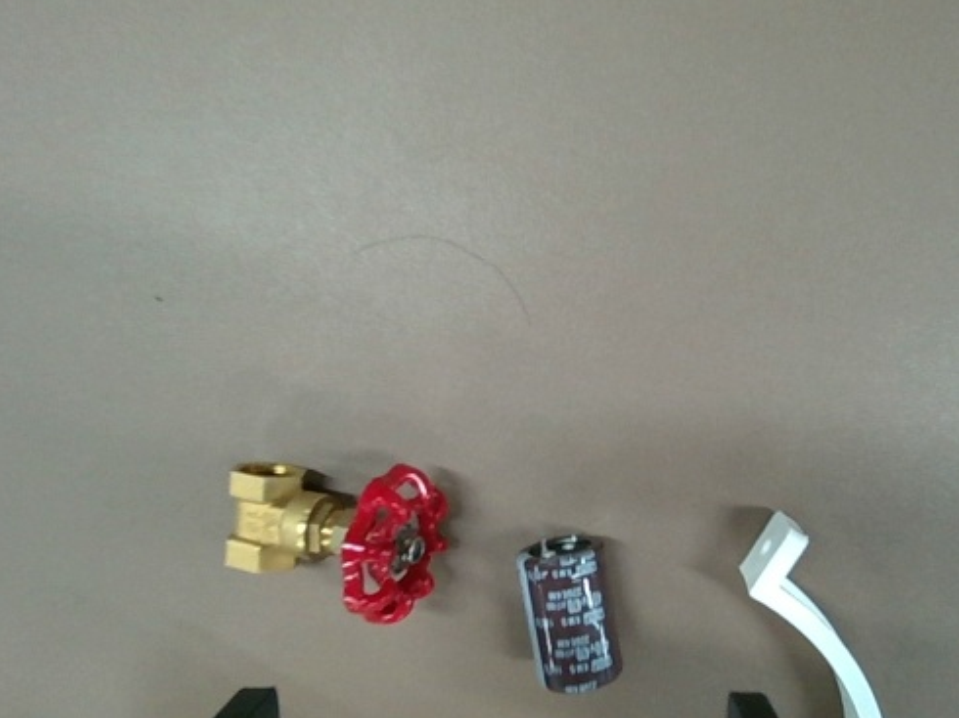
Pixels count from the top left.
Q: If a cloth were dragged sideways across the view toward the right, which would be the final one it met, the capacitor or the red handwheel?
A: the capacitor
Q: In a mirrored copy of the camera image, which side of the capacitor would the red handwheel appear on: right or left?
A: right
Q: If the photo were flipped upside down, which of the capacitor or the red handwheel would end up nearer the top edge?
A: the capacitor
